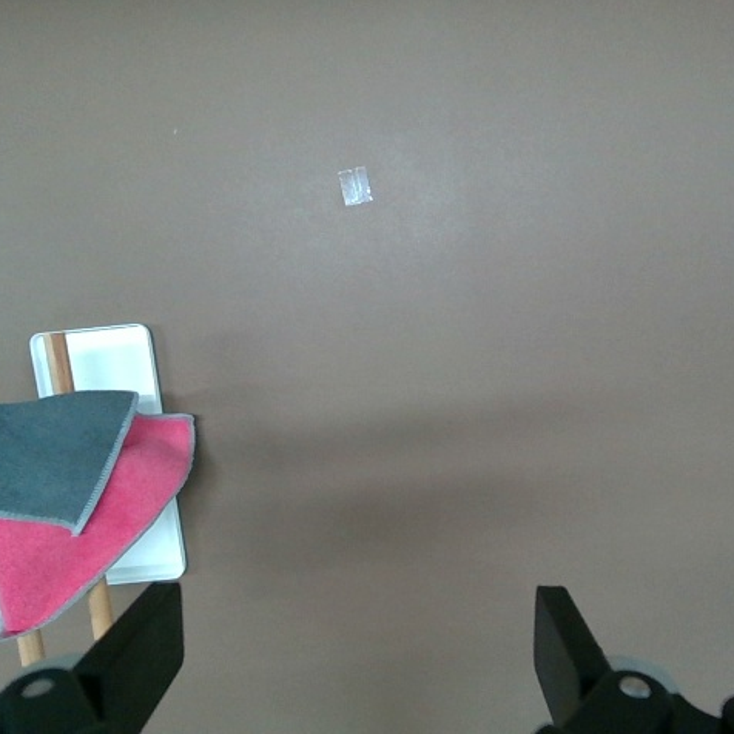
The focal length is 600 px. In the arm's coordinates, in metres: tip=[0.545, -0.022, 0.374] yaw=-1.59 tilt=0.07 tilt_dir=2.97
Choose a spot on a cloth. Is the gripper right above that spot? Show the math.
Cloth: pixel (33, 460)
Where the gripper would land: (392, 374)
Offset right in the image ≈ -0.251 m
Offset up in the image ≈ -0.035 m
Image right, in the arm's axes = (cos(yaw), sin(yaw)) = (cos(-1.59), sin(-1.59)) = (-0.019, -1.000)
Image up, in the arm's axes = (-sin(yaw), cos(yaw)) = (1.000, -0.019)
Move = offset right × image right + offset up × image up = -0.251 × (-0.019, -1.000) + (-0.035) × (1.000, -0.019) = (-0.030, 0.252) m
New position = tip + move = (0.545, -0.022) + (-0.030, 0.252) = (0.515, 0.230) m
Distance to move = √((-0.030)² + 0.252²) = 0.254 m
Lined up (within 0.02 m)? 0.254 ≥ 0.02, so no
